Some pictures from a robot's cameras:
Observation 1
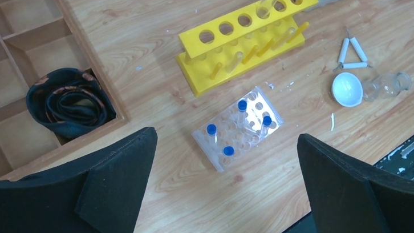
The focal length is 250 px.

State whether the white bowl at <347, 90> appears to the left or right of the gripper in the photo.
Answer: right
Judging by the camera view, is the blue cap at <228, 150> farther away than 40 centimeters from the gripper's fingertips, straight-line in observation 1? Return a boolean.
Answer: false
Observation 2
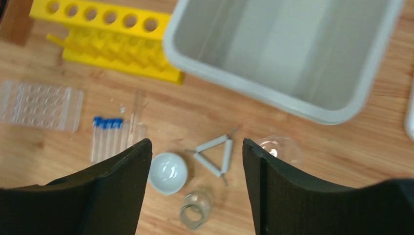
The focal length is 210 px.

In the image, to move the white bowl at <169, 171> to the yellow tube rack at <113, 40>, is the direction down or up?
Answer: up
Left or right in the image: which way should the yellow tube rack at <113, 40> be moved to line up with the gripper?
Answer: right
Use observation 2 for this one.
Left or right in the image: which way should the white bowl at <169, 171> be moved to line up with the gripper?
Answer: right
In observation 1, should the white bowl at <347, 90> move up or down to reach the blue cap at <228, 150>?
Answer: down
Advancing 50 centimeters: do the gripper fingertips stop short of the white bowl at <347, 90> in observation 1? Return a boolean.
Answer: false
